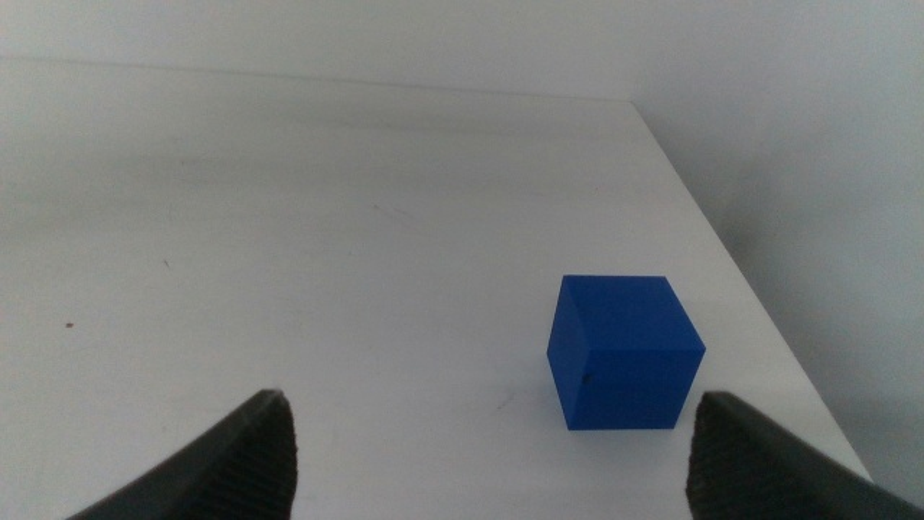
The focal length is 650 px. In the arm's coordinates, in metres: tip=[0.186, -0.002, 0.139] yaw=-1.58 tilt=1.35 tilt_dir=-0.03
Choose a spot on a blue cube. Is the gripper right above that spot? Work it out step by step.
Blue cube: pixel (627, 348)
Where the gripper would land: below the picture
Offset right in the picture ≈ 0.069 m
Offset up in the picture ≈ 0.127 m
Picture right, in the arm's axes = (cos(yaw), sin(yaw)) = (cos(-1.58), sin(-1.58)) = (-0.009, -1.000)
Picture up, in the arm's axes = (-sin(yaw), cos(yaw)) = (1.000, -0.009)
Move = offset right · picture right + offset up · picture up = 0.069 · (-0.009, -1.000) + 0.127 · (1.000, -0.009) = (0.126, -0.070) m
Target = tip + move = (0.186, -0.002) + (0.126, -0.070) = (0.312, -0.072) m
Distance to move = √(0.126² + (-0.070)²) = 0.144 m
Lined up (within 0.02 m)? 0.144 ≥ 0.02, so no
